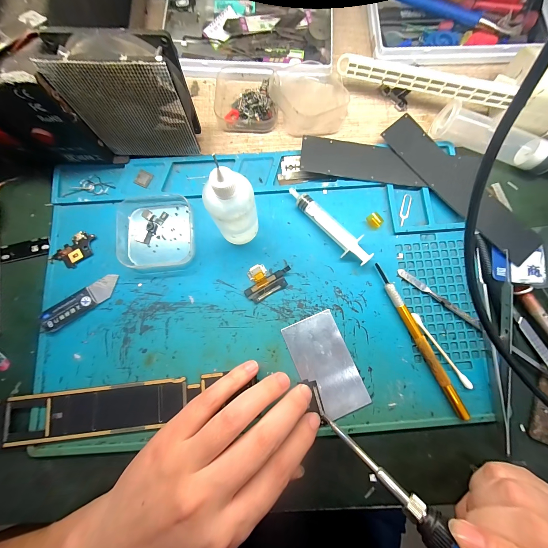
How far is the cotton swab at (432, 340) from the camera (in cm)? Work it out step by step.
Opposite edges: (411, 313), (471, 390)
True size across the line of sight ≈ 8.0 cm
Apparent size = √((471 − 411)² + (390 − 313)²) = 98 px
Focal length ≈ 240 px
Depth = focal length × true size ÷ apparent size = 240 × 8.0 ÷ 98 = 19.6 cm
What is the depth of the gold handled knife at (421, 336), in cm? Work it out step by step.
Opposite edges: (375, 262), (466, 421)
True size across the line of sight ≈ 15.1 cm
Apparent size = √((466 − 375)² + (421 − 262)²) = 183 px
Depth = focal length × true size ÷ apparent size = 240 × 15.1 ÷ 183 = 19.8 cm
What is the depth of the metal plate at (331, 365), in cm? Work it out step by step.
Opposite edges: (303, 319), (347, 414)
True size across the line of sight ≈ 8.7 cm
Apparent size = √((347 − 303)² + (414 − 319)²) = 105 px
Depth = focal length × true size ÷ apparent size = 240 × 8.7 ÷ 105 = 19.9 cm
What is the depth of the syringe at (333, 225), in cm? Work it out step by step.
Opposite edges: (304, 193), (364, 264)
True size across the line of sight ≈ 8.3 cm
Apparent size = √((364 − 304)² + (264 − 193)²) = 93 px
Depth = focal length × true size ÷ apparent size = 240 × 8.3 ÷ 93 = 21.4 cm
